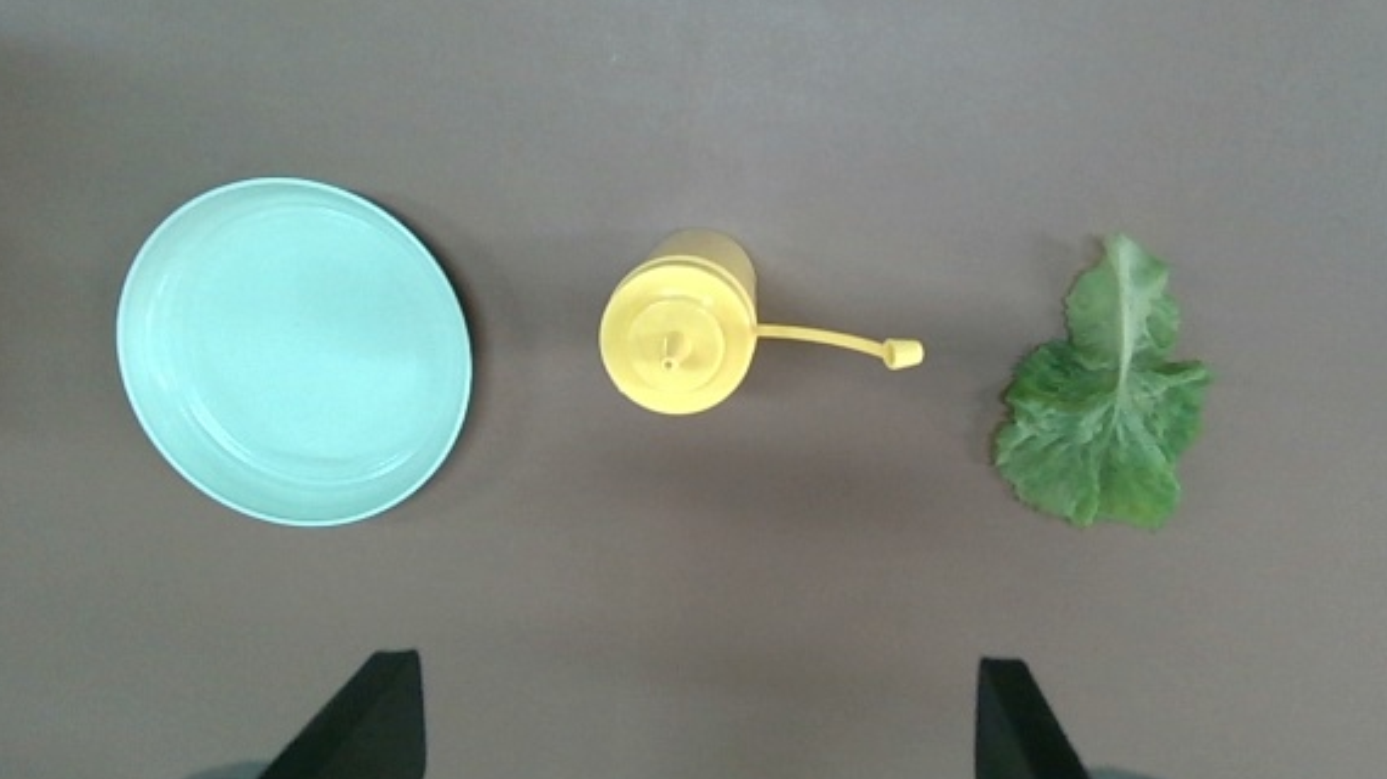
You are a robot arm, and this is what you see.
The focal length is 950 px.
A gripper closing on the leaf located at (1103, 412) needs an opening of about 4 inches.
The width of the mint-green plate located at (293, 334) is 8 inches.
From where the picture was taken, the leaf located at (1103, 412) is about 21 inches away.
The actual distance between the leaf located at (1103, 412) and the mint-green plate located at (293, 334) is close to 18 inches.
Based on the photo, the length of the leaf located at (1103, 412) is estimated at 6 inches.
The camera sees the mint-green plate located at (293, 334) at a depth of 21 inches.
